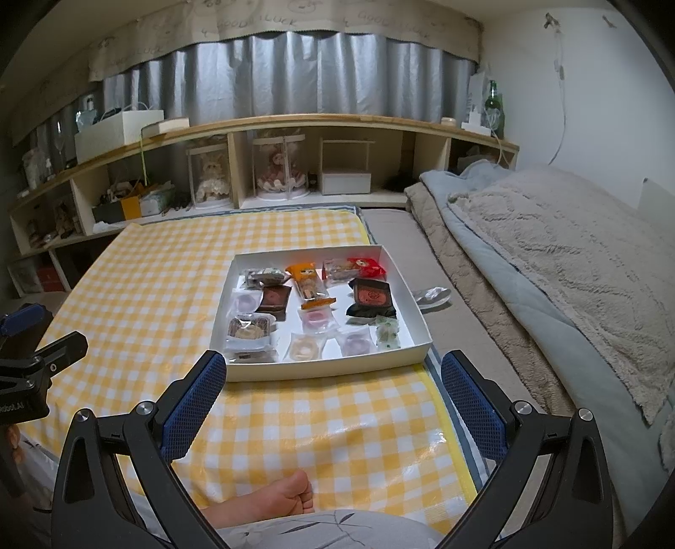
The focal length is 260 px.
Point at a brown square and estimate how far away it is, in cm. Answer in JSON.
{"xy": [274, 298], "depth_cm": 46.0}
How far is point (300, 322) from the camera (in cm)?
43.0
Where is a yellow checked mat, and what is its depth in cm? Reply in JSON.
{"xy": [168, 296], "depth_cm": 45.4}
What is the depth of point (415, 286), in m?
0.54
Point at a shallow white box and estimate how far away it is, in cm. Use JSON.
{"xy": [325, 370], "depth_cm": 33.1}
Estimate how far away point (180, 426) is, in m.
0.07
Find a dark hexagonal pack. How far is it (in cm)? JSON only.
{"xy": [372, 298], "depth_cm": 43.8}
